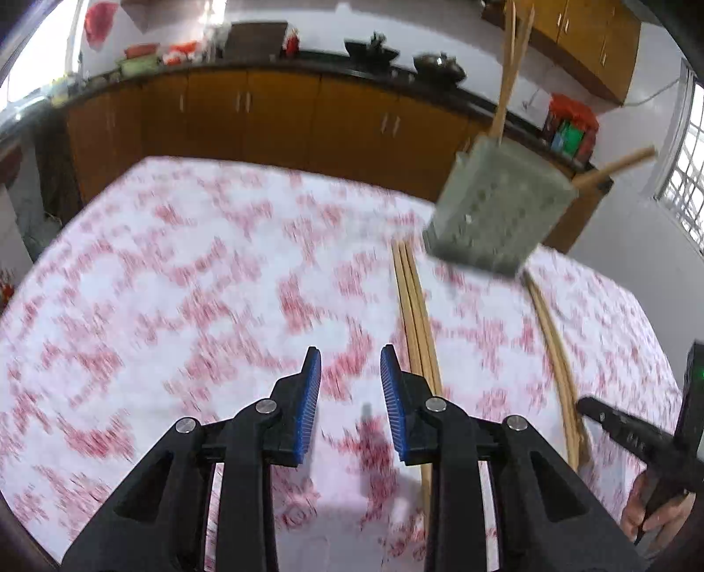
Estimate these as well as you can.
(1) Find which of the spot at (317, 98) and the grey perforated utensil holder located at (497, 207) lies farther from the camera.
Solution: The spot at (317, 98)
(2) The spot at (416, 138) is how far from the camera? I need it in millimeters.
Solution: Roughly 1177mm
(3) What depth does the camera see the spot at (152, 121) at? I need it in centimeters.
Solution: Roughly 106.4cm
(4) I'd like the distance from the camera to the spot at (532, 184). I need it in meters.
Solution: Roughly 0.203m
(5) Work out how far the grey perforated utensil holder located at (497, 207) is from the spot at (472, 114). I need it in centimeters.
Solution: Roughly 120.6cm
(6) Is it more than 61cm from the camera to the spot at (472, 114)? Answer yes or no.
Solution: Yes
